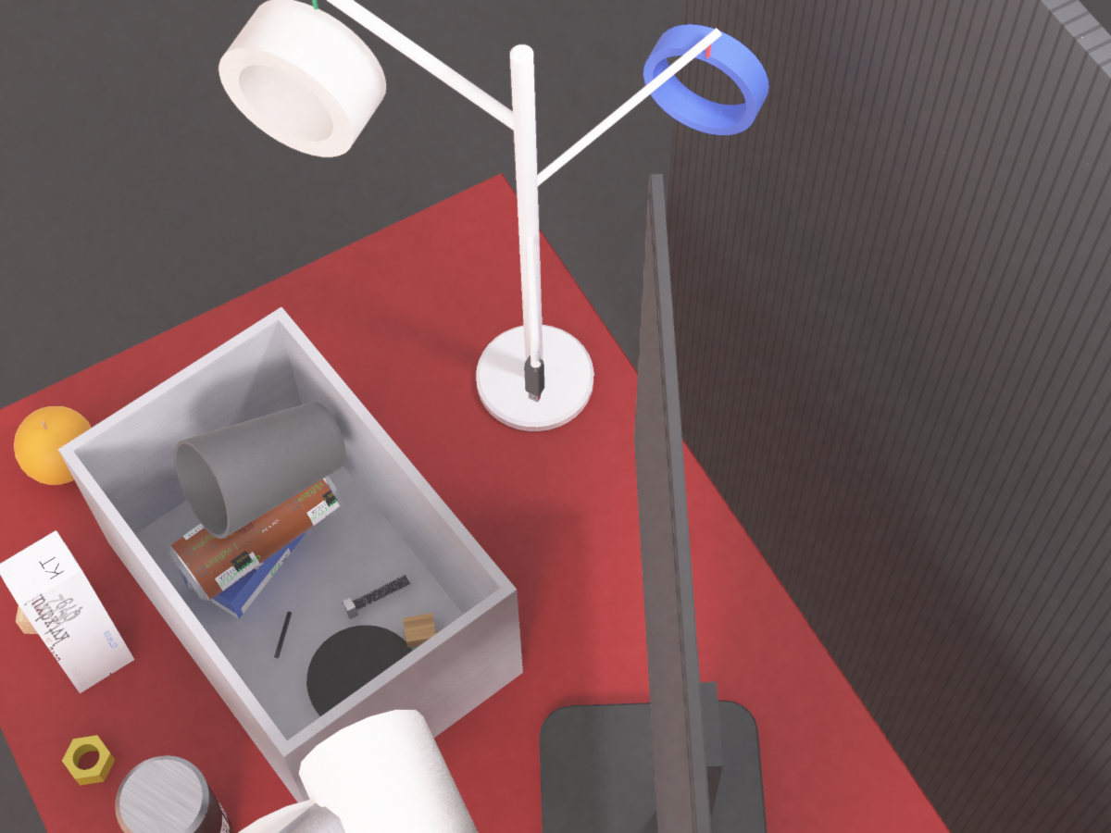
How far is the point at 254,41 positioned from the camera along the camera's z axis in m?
1.282

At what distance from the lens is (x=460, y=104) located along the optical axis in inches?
99.44

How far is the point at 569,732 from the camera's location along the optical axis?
4.749ft

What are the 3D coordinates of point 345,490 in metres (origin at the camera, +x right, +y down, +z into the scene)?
(-0.175, 0.061, 1.555)

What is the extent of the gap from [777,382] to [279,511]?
62.8 centimetres

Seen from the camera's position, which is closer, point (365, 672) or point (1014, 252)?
point (1014, 252)

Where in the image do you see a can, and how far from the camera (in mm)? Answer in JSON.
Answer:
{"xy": [250, 541], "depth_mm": 1444}

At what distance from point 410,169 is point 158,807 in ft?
4.316

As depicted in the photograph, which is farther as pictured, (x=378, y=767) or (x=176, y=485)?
(x=176, y=485)

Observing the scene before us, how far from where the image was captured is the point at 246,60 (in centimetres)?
129.4

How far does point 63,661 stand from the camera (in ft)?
4.654

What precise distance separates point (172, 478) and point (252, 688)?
0.600 feet

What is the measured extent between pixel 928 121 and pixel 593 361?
1.276 ft

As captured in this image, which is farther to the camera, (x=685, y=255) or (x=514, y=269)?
(x=685, y=255)

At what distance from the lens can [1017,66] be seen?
3.980 ft

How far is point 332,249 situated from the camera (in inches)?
95.19

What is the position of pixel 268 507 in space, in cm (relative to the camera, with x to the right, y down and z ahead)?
(-21.5, 6.8, 139.9)

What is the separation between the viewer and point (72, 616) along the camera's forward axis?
4.510 ft
